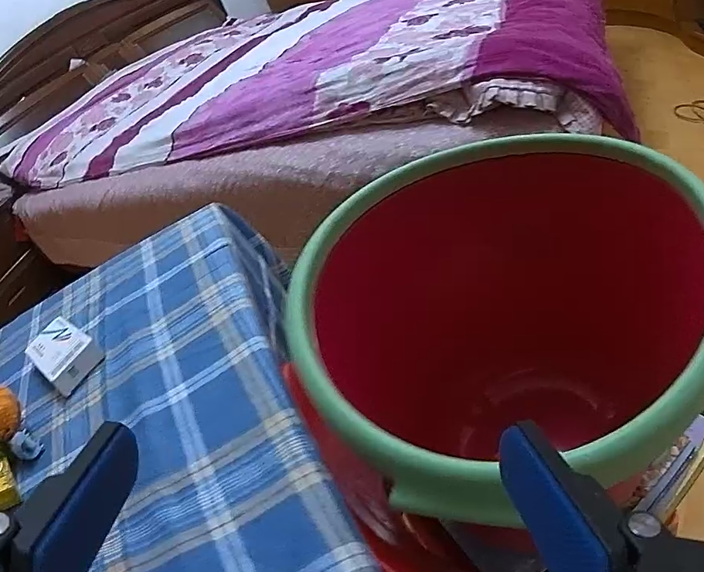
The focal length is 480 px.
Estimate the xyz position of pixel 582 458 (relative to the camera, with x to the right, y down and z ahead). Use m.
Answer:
(0.086, 0.063, 0.152)

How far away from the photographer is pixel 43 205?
1.356 m

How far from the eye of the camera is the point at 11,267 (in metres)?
1.489

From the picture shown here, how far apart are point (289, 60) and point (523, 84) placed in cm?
86.1

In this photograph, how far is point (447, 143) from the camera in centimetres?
62.5

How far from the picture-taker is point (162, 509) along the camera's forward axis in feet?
0.700

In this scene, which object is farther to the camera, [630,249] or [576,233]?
[576,233]

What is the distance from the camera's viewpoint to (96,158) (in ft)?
4.170

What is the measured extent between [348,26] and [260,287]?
1204 millimetres

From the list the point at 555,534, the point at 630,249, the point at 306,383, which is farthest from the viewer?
the point at 630,249

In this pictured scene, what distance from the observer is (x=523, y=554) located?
0.335 meters

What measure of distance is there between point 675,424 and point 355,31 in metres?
1.283

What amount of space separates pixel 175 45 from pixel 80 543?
8.660 feet

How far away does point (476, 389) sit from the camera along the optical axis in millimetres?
427

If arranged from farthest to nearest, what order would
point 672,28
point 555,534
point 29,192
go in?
point 672,28
point 29,192
point 555,534

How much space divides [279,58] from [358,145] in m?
0.792

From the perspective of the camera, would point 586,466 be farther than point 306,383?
No

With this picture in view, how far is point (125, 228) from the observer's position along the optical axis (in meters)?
1.124

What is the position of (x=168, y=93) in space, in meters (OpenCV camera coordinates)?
(-0.692, -0.748, 1.622)

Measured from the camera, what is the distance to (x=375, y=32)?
1.052 metres

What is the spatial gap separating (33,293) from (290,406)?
5.906 ft

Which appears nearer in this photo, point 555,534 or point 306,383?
point 555,534

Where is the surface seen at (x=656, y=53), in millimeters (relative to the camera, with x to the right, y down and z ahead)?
(1469, -1099, 1717)
